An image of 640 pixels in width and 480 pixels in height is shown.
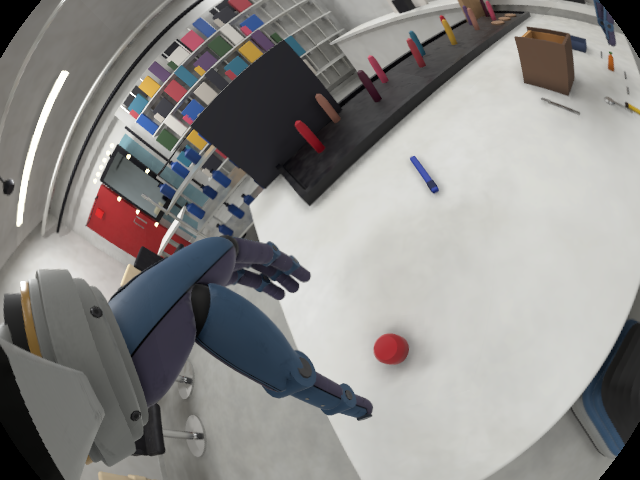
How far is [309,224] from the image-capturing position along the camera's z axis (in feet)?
1.78

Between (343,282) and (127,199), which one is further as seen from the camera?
(127,199)

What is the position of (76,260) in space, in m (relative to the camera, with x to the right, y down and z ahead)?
(-4.695, 0.395, 2.383)

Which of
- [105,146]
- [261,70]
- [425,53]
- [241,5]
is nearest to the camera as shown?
[261,70]

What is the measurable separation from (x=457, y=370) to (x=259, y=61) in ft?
3.01

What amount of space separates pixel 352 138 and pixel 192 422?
2.68m

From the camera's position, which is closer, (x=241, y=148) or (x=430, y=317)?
(x=430, y=317)

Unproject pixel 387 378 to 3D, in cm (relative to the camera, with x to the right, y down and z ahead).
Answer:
(9.5, 19.4, 25.9)

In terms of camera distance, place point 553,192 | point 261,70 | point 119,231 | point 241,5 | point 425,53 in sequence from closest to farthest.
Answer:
point 553,192
point 261,70
point 425,53
point 241,5
point 119,231

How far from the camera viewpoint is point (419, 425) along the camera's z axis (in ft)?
0.64

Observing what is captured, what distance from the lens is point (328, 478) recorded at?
27.25 inches

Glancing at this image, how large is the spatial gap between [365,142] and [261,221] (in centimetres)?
40.9

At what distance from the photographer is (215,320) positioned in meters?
0.07

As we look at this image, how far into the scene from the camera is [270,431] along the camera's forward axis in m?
1.05

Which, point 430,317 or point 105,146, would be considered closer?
point 430,317

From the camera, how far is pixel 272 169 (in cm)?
80.1

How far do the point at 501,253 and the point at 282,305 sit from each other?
1.382 ft

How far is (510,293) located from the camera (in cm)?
21.0

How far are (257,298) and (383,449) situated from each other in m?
1.74

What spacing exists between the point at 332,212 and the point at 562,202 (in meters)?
0.47

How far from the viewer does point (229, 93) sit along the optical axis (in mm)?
583

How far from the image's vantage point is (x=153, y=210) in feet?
10.28

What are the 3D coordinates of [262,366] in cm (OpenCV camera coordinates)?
(-2.4, 5.2, 7.9)
